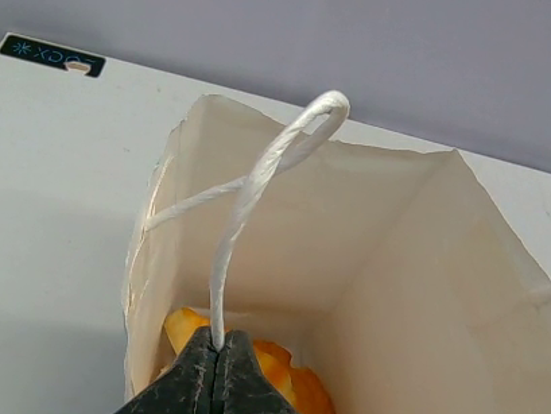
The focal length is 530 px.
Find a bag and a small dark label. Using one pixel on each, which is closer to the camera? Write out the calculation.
Bag: pixel (380, 264), depth: about 30.1 cm
Small dark label: pixel (45, 54), depth: about 58.8 cm
Depths: 30.1 < 58.8
Answer: bag
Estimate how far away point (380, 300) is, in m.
0.310
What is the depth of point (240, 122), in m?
0.235
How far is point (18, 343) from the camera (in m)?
0.425
